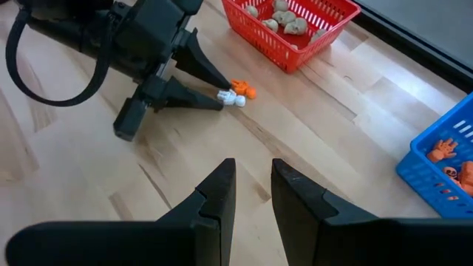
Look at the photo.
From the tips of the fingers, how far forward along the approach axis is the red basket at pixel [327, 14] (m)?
About 0.261 m.
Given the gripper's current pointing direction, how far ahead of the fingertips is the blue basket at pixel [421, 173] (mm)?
Still 96 mm.
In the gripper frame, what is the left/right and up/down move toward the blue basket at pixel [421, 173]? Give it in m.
Shift 0.160 m to the right and 0.057 m down.
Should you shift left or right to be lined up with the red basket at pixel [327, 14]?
The red basket at pixel [327, 14]? right.
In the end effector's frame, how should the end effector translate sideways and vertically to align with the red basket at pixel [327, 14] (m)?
The alignment correction needed for the red basket at pixel [327, 14] in the end effector's frame is 0.113 m to the right and 0.090 m up.
